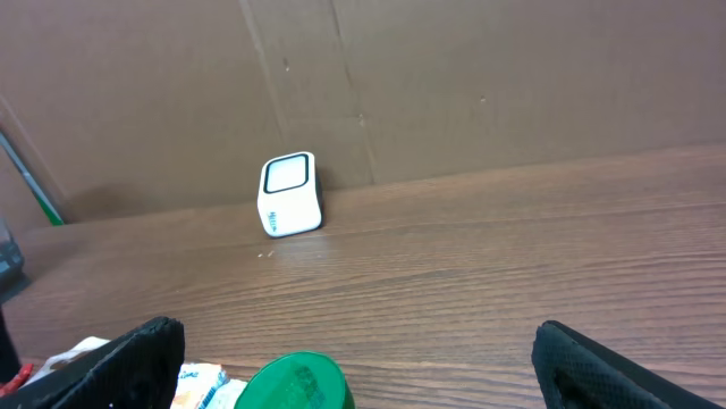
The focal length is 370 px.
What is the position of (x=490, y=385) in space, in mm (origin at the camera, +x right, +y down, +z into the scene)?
(95, 132, 265)

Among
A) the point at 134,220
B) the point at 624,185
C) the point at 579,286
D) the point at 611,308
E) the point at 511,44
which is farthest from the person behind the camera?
the point at 134,220

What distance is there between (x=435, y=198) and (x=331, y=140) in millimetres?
206

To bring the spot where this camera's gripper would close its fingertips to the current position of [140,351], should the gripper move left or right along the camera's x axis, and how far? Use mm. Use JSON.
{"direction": "left", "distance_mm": 47}

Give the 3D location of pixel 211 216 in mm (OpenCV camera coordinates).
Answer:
(-281, 25, 697)

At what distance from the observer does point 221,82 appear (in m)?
0.628

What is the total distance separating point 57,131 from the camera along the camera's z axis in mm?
782

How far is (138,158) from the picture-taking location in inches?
29.81

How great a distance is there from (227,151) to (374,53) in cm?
33.3

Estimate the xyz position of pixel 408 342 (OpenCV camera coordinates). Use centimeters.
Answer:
(4.3, 12.1, 31.8)

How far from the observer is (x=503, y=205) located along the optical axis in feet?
1.581

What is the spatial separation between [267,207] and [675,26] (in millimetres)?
573

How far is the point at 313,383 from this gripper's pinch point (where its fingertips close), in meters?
0.124

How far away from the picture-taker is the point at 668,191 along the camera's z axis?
42.0 cm

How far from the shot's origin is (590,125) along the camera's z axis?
0.525m

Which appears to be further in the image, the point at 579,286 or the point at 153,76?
the point at 153,76

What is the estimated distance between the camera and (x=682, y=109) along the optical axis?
489mm

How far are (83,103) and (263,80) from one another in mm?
412

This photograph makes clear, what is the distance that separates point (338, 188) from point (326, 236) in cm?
16.7

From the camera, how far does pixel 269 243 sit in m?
0.545

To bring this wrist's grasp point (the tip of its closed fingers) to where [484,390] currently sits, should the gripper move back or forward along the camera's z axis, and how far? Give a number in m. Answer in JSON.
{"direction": "forward", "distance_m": 0.168}

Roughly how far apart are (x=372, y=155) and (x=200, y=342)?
38.1 cm

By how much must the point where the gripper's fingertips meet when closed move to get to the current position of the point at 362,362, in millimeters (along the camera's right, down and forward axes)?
(3, 101, 217)

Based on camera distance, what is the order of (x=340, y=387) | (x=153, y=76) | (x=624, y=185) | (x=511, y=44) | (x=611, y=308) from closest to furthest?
(x=340, y=387) → (x=611, y=308) → (x=624, y=185) → (x=511, y=44) → (x=153, y=76)

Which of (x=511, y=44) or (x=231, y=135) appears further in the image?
(x=231, y=135)

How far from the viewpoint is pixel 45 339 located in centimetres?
45.9

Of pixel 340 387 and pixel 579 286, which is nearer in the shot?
pixel 340 387
